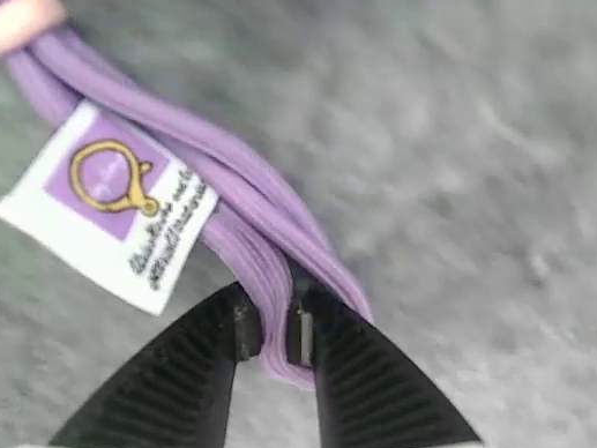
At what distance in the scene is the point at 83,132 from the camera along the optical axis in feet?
0.300

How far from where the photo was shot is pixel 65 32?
0.295 feet

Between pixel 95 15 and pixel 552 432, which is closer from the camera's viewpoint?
pixel 95 15

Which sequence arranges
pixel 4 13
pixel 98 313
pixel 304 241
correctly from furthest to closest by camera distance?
pixel 98 313 > pixel 304 241 > pixel 4 13

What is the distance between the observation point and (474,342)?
0.125 metres

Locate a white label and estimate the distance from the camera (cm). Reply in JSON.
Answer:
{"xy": [109, 207], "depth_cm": 9.6}

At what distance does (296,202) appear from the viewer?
0.337 feet

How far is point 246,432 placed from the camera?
147 mm

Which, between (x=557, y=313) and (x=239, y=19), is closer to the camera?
(x=239, y=19)

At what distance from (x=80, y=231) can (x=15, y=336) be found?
54mm

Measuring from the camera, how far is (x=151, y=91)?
0.097 meters

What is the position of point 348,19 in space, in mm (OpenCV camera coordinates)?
(9, -35, 88)

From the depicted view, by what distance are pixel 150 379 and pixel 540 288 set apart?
0.084 metres

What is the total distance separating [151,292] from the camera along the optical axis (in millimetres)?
96

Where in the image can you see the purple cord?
(262, 225)

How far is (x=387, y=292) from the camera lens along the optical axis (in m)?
0.118

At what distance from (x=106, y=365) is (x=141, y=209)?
0.193 ft

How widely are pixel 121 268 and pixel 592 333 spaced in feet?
0.348

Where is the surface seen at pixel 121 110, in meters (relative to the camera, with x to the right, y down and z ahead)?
(-0.030, -0.019, 0.090)
